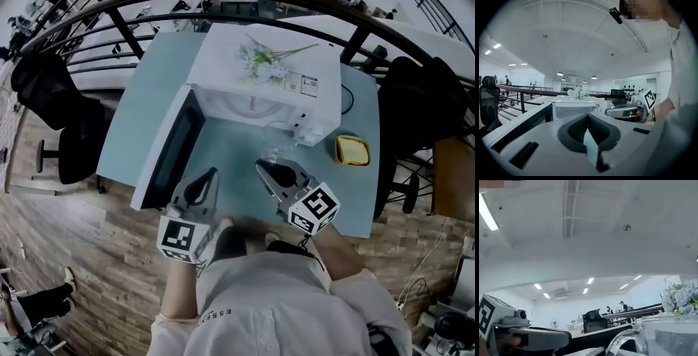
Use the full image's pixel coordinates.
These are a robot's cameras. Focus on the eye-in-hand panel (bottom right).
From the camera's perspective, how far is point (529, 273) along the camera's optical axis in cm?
260.4

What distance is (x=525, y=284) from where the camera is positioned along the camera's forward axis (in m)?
2.581

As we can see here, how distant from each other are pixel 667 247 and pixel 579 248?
11.391 ft

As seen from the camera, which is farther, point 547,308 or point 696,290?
point 547,308

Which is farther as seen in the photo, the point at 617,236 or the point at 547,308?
the point at 547,308

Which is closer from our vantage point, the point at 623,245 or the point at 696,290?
the point at 696,290

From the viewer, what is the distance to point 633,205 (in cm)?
240.4

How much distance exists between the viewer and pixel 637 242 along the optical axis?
3348 millimetres

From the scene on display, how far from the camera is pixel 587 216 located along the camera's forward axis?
107.97 inches

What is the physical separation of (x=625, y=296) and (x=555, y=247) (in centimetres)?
435.0

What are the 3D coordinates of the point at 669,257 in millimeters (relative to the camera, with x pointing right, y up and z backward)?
(3198, 599, -3401)

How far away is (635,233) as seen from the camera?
10.614 feet

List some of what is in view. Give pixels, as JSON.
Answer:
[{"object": "clear glass cup", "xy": [682, 344]}]

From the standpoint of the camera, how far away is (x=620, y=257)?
3128 mm

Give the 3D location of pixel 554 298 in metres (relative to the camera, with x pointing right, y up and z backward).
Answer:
(-1.773, -1.466, -5.038)

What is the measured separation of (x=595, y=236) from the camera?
3226 mm

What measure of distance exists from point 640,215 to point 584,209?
151.2cm
